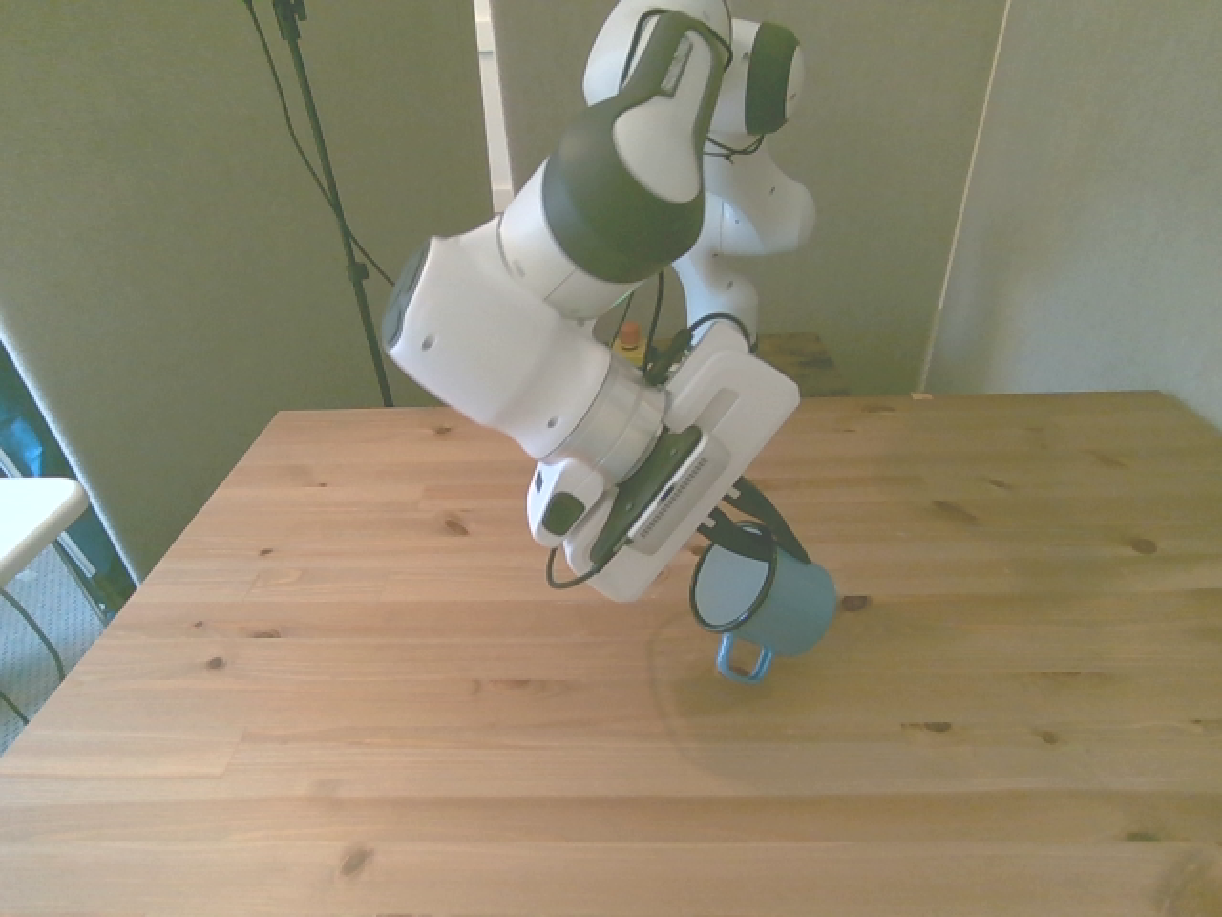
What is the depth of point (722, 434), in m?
0.506
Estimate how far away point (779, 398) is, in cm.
50.3
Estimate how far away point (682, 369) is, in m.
0.499
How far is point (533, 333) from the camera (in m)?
0.443
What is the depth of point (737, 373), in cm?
49.1
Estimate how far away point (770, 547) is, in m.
0.556
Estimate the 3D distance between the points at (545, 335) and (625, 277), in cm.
6.0
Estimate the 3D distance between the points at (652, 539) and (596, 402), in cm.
11.9
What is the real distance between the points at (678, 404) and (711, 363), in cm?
3.3
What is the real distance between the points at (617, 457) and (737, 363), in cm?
10.0
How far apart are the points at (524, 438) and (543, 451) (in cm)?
1.5
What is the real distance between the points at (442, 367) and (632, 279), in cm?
12.7
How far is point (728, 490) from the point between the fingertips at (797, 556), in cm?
9.2
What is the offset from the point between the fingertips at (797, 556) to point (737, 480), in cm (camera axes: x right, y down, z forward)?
-5.3, -6.0, -4.7
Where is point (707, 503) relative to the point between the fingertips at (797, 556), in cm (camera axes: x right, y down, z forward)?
-7.5, -4.4, -5.2
